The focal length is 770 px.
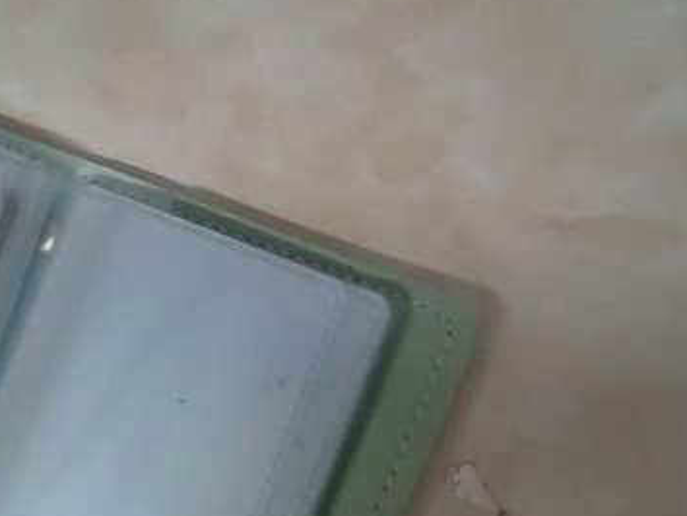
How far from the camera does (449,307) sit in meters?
0.126

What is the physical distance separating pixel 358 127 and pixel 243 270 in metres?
0.032

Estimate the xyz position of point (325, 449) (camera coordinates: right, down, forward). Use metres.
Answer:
(-0.003, 0.030, 0.118)

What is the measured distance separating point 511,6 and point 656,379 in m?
0.066

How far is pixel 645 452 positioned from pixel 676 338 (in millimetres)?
18

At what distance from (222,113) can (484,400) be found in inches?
2.74

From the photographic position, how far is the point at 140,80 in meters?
0.147

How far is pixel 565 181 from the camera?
4.97 inches

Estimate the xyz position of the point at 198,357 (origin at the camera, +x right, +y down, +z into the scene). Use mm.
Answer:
(-24, 17, 126)

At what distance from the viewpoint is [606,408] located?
118mm

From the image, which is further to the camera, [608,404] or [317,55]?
[317,55]

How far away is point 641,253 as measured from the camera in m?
0.122

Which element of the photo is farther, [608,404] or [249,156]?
[249,156]

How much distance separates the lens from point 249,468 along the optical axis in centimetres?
12.1

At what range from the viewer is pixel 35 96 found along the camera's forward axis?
0.152 metres

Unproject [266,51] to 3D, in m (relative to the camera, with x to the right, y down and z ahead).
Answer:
(-0.014, -0.037, 0.143)

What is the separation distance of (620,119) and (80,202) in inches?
3.64

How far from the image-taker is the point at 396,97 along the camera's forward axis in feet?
0.444

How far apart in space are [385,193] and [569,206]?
30mm

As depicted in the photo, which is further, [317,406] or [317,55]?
[317,55]

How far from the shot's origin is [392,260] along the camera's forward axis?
0.130 m
